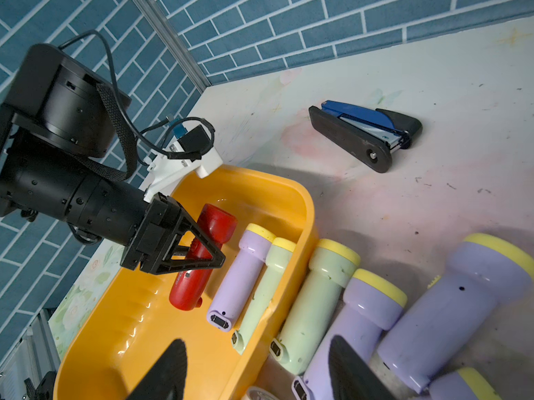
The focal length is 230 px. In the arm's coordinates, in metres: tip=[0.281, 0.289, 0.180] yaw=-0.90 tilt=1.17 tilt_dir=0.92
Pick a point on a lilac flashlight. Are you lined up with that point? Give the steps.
Lilac flashlight: pixel (239, 280)
Spot straight below the gripper: (344, 377)
Error right in the image ≈ -0.090 m
Error up in the image ≈ 0.088 m
Image right, in the arm's axes = (cos(yaw), sin(yaw)) = (cos(-0.90), sin(-0.90)) = (0.622, -0.783)
Image up, in the arm's axes = (-sin(yaw), cos(yaw)) = (0.783, 0.622)
Move = error right × image right + error up × image up = -0.090 × (0.622, -0.783) + 0.088 × (0.783, 0.622) = (0.013, 0.125) m
New position = tip + move = (0.281, 0.289) + (0.013, 0.125) = (0.294, 0.414) m
Distance to move = √(0.013² + 0.125²) = 0.126 m
Lined up (within 0.02 m)? 0.126 ≥ 0.02, so no
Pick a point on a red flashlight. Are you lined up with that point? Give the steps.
Red flashlight: pixel (217, 222)
Spot straight below the gripper: (344, 377)
Error right in the image ≈ -0.094 m
Error up in the image ≈ 0.137 m
Image right, in the arm's axes = (cos(yaw), sin(yaw)) = (cos(-0.90), sin(-0.90)) = (0.622, -0.783)
Image up, in the arm's axes = (-sin(yaw), cos(yaw)) = (0.783, 0.622)
Move = error right × image right + error up × image up = -0.094 × (0.622, -0.783) + 0.137 × (0.783, 0.622) = (0.049, 0.159) m
New position = tip + move = (0.281, 0.289) + (0.049, 0.159) = (0.330, 0.448) m
Distance to move = √(0.049² + 0.159²) = 0.166 m
Lined up (within 0.02 m)? 0.166 ≥ 0.02, so no
